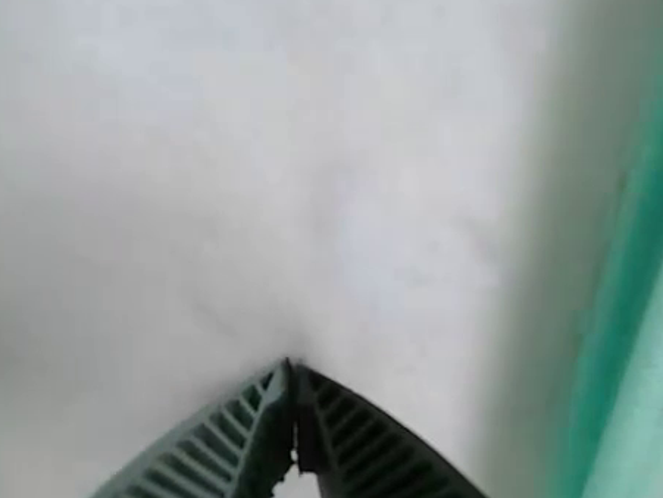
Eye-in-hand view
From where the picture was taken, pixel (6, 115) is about 5.1 in away.
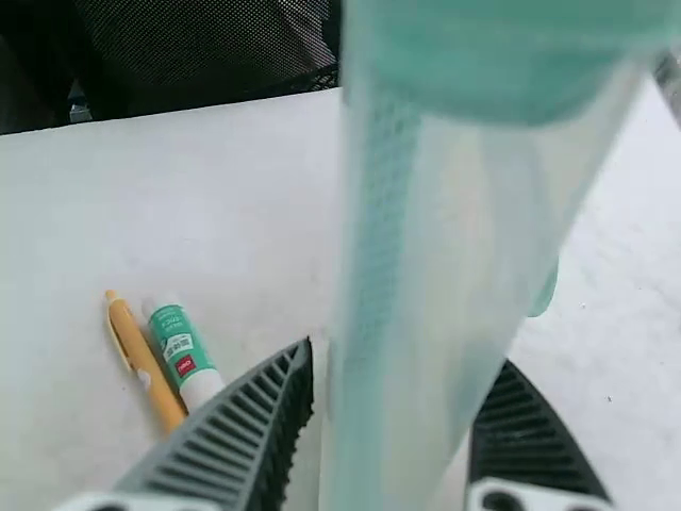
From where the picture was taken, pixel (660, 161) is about 13.8 in away.
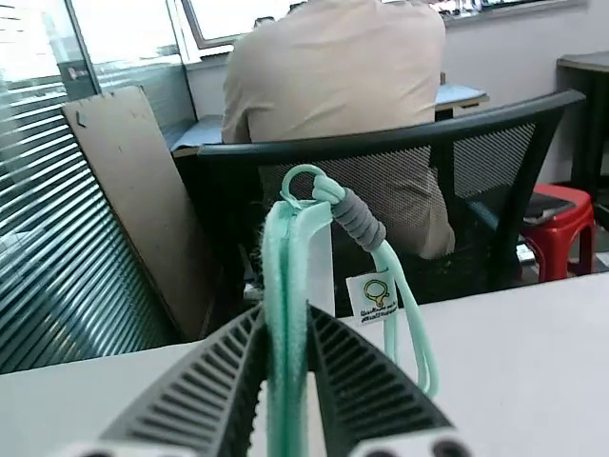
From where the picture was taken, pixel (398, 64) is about 28.8 in away.
